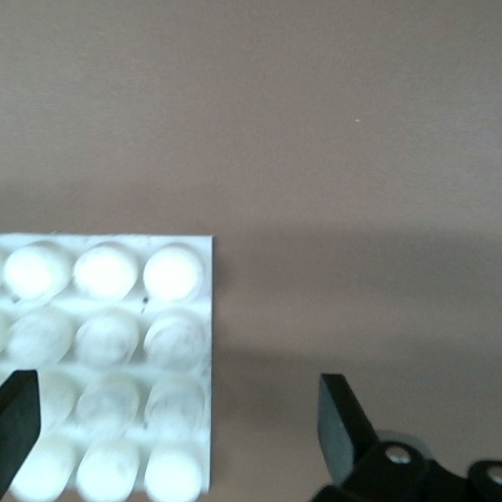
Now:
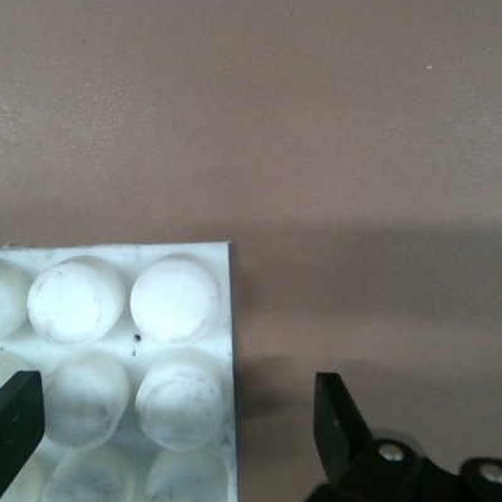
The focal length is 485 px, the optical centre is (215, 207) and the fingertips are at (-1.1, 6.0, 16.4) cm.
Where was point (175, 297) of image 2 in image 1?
[174, 272]
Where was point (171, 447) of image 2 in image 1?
[167, 372]
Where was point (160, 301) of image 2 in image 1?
[163, 274]
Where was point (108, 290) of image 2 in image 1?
[128, 266]
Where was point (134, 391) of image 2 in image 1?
[143, 335]
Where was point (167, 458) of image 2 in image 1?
[164, 380]
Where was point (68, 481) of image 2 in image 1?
[94, 394]
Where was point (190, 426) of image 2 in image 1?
[180, 359]
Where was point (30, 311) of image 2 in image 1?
[75, 278]
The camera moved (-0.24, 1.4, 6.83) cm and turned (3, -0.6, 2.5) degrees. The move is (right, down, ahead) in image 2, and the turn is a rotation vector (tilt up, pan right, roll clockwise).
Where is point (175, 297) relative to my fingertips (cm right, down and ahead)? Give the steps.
In image 1: (174, 272)
Lens distortion: small
With the camera's turn undone = (174, 272) rotated by (-3, 0.6, -2.5) degrees = (182, 300)
Disparity in x = 182 − 175 = 7 px, too small to triangulate
Depth ≈ 14.9 cm
Right of the camera = (x − centre x) × depth ÷ focal length = (175 − 215) × 14.9 ÷ 485 = -1.2 cm
Down from the camera = (y − centre y) × depth ÷ focal length = (297 − 207) × 14.9 ÷ 485 = 2.8 cm
From the fingertips = (right, down, depth) − fingertips = (-1.2, 2.8, 14.9) − (-1.1, 6.0, 16.4) = (-0.1, -3.2, -1.5) cm
Between the fingers? no
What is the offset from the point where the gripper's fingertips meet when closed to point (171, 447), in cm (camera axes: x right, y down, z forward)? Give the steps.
In image 1: (167, 372)
Lens distortion: small
With the camera's turn undone = (167, 372) rotated by (-3, 0.6, -2.5) degrees = (179, 403)
Disparity in y = 403 − 447 = -44 px
Pixels from centre = 403 − 207 = 196 px
Depth = (focal length × move down − pixels from centre × move ahead) ÷ disparity = (485 × 1.4 − 196 × 6.83) ÷ (-44) = (679 − 1338.68) ÷ (-44) = -659.68 ÷ (-44) = 15.0 cm
Right of the camera = (x − centre x) × depth ÷ focal length = (171 − 215) × 15.0 ÷ 485 = -1.4 cm
Down from the camera = (y − centre y) × depth ÷ focal length = (447 − 207) × 15.0 ÷ 485 = 7.4 cm
From the fingertips = (right, down, depth) − fingertips = (-1.4, 7.4, 15.0) − (-1.1, 6.0, 16.4) = (-0.3, 1.4, -1.4) cm
Between the fingers? maybe
